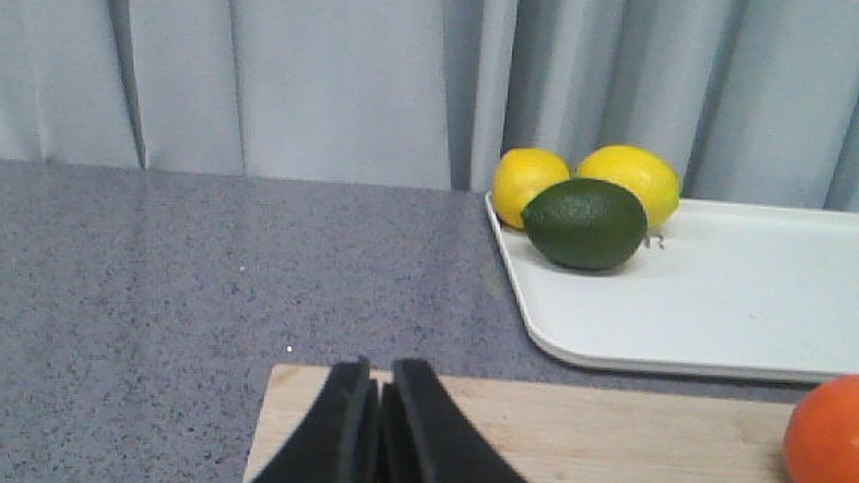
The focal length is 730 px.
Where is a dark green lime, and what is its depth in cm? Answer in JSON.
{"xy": [583, 222], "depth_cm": 50.9}
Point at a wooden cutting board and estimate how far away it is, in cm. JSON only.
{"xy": [676, 477], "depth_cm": 33.0}
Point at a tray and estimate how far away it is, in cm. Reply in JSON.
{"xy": [744, 290], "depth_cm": 53.2}
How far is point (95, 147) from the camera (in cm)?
64.5
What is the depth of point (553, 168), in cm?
57.5
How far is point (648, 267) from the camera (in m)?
0.553
